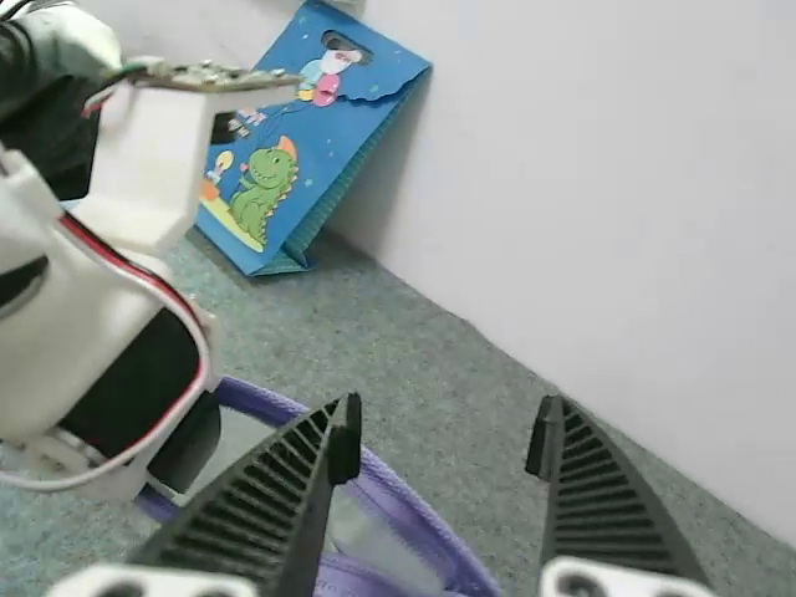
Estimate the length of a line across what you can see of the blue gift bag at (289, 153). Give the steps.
Real size ≈ 26.0 cm
Endpoints: (225, 255), (368, 28)
Apparent size = √((368 − 225)² + (255 − 28)²) = 268 px
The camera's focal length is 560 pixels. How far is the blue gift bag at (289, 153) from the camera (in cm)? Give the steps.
Distance from the camera = focal length × real size / apparent size = 560 × 26.0 / 268 = 54.3 cm
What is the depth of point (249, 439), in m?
0.391
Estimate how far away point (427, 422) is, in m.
0.432
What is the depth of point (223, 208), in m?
0.581
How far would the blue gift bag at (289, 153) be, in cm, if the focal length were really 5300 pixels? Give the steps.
Distance from the camera = focal length × real size / apparent size = 5300 × 26.0 / 268 = 514.2 cm
